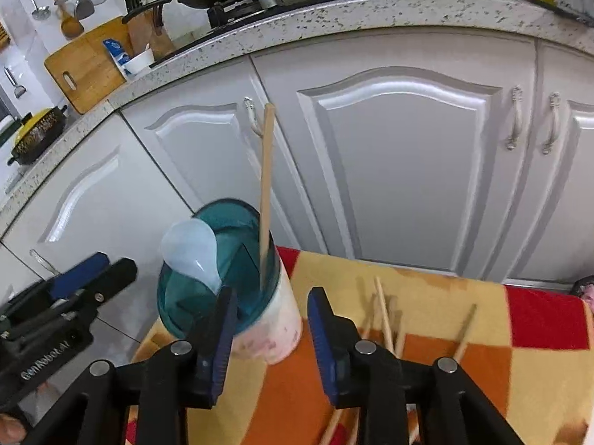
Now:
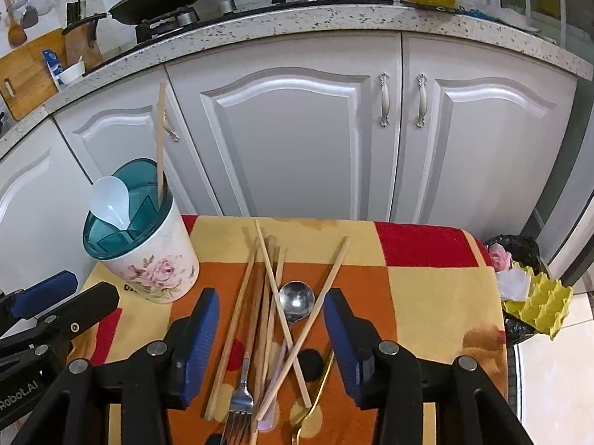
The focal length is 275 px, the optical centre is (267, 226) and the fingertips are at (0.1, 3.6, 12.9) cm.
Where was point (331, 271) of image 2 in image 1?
[457, 351]
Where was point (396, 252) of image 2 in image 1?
[523, 329]
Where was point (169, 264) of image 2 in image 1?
[270, 326]
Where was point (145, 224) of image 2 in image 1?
[245, 286]
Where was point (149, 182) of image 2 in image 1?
[243, 226]
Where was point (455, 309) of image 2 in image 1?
[558, 401]
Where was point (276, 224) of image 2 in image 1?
[398, 279]
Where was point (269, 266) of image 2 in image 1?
[389, 337]
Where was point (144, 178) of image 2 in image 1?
[237, 220]
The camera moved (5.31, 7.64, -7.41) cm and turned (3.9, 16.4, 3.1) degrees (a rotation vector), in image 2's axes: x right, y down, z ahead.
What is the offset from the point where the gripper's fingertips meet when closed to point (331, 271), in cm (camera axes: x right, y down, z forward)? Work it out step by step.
Same point in image 1: (457, 351)
Lens distortion: too large to triangulate
Depth ≈ 30.4 cm
Right of the camera ≈ 7.3 cm
Down from the camera ≈ 5.1 cm
From the fingertips = (right, down, depth) − fingertips = (7.3, 5.1, 30.4) − (0.1, 3.6, 12.9) = (7.2, 1.5, 17.5) cm
Would the fingertips close on that exact spot? no
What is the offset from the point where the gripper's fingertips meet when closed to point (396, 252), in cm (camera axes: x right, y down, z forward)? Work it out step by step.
Same point in image 1: (523, 329)
Lens distortion: too large to triangulate
Depth ≈ 30.9 cm
Right of the camera ≈ 15.8 cm
Down from the camera ≈ 3.2 cm
From the fingertips = (right, down, depth) − fingertips = (15.8, 3.2, 30.9) − (0.1, 3.6, 12.9) = (15.7, -0.4, 18.0) cm
Would the fingertips close on that exact spot? no
